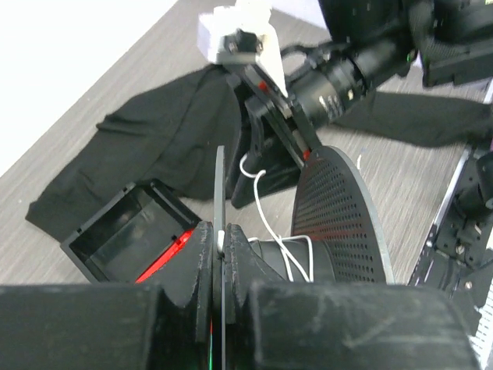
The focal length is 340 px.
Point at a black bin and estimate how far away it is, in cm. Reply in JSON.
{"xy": [145, 222], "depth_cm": 57.7}
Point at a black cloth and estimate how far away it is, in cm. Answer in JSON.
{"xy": [157, 139], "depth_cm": 61.7}
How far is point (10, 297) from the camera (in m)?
0.032
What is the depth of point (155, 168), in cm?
59.4
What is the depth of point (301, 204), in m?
0.228
